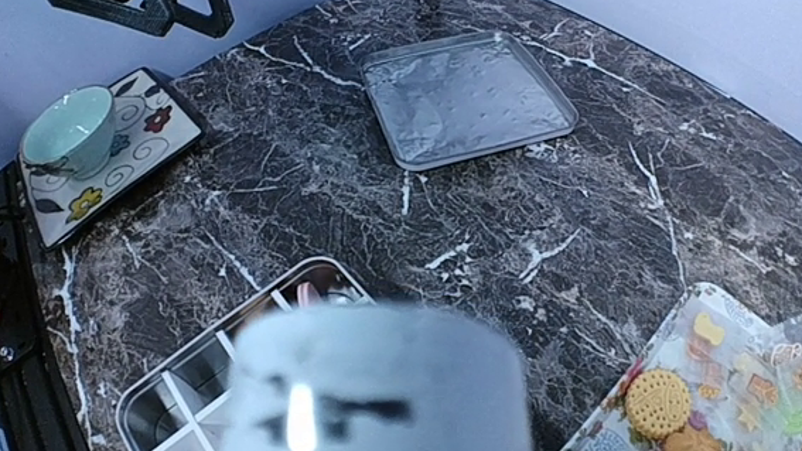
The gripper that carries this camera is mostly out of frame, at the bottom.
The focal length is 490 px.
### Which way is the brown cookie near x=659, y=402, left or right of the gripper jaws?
My answer: right.

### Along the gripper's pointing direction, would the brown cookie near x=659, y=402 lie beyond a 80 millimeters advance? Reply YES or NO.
YES.

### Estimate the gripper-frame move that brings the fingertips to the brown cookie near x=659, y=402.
Shift 167 millimeters to the right, 150 millimeters down and 121 millimeters forward.

